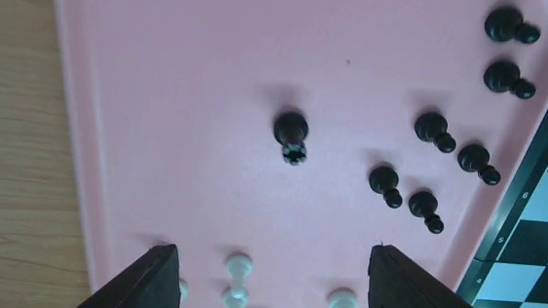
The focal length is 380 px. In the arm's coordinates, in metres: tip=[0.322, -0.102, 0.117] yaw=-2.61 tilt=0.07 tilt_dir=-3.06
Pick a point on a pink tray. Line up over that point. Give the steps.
Pink tray: pixel (210, 17)
Where the gripper would land: (263, 108)
Offset right in the image ≈ -0.023 m
Offset up in the image ≈ 0.045 m
Image right, in the arm's axes = (cos(yaw), sin(yaw)) = (cos(-2.61), sin(-2.61)) = (-0.862, -0.507)
Image up, in the arm's axes = (-sin(yaw), cos(yaw)) = (0.507, -0.862)
Move = offset right · image right + offset up · image up = -0.023 · (-0.862, -0.507) + 0.045 · (0.507, -0.862) = (0.043, -0.027) m
New position = tip + move = (0.322, -0.102) + (0.043, -0.027) = (0.365, -0.129) m
Distance to move = √(0.043² + (-0.027)²) = 0.051 m
Lined up already (within 0.02 m)? 0.051 ≥ 0.02, so no
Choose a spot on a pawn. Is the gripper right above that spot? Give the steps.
Pawn: pixel (502, 76)
Where the gripper would land: (263, 108)
Offset right in the image ≈ 0.111 m
Offset up in the image ≈ 0.018 m
Image right, in the arm's axes = (cos(yaw), sin(yaw)) = (cos(-2.61), sin(-2.61)) = (-0.862, -0.507)
Image up, in the arm's axes = (-sin(yaw), cos(yaw)) = (0.507, -0.862)
Move = offset right · image right + offset up · image up = 0.111 · (-0.862, -0.507) + 0.018 · (0.507, -0.862) = (-0.087, -0.072) m
New position = tip + move = (0.322, -0.102) + (-0.087, -0.072) = (0.235, -0.174) m
Distance to move = √((-0.087)² + (-0.072)²) = 0.113 m
Lined up (within 0.02 m)? 0.113 ≥ 0.02, so no
